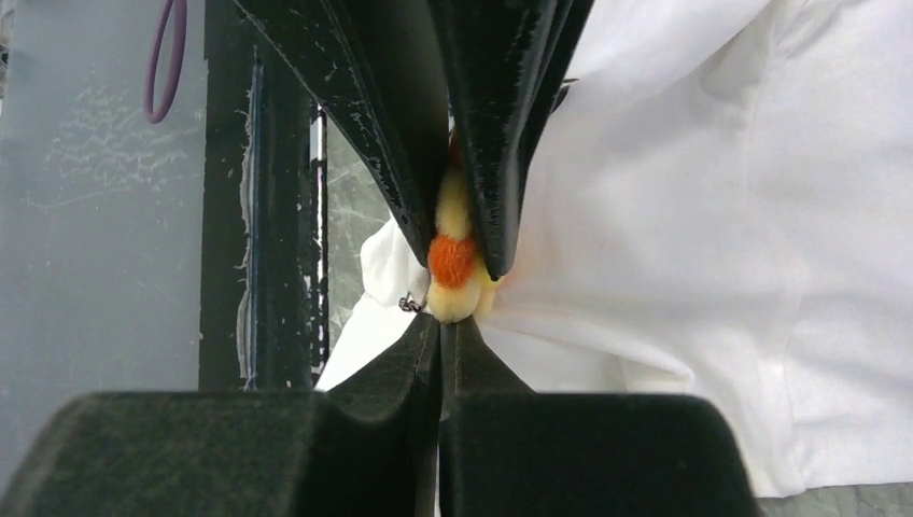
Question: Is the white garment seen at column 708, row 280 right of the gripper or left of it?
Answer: right

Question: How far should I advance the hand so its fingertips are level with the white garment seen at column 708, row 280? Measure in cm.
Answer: approximately 3.9 centimetres

